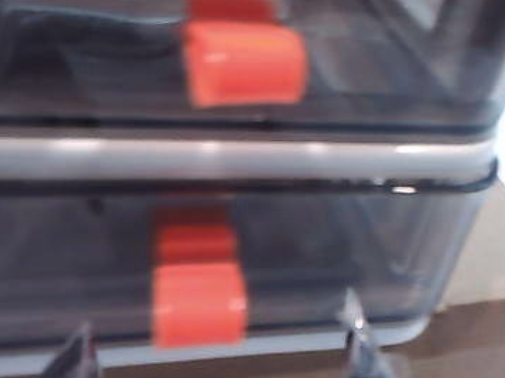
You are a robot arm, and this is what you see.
Q1. If the hand keeps moving straight where it points, how far until the fingertips are level with the lowest smoky grey drawer at pixel column 2, row 254?
A1. 3.3cm

Q2. Tell me if the lowest smoky grey drawer at pixel column 2, row 254 is further right than the fingers.
A2. nope

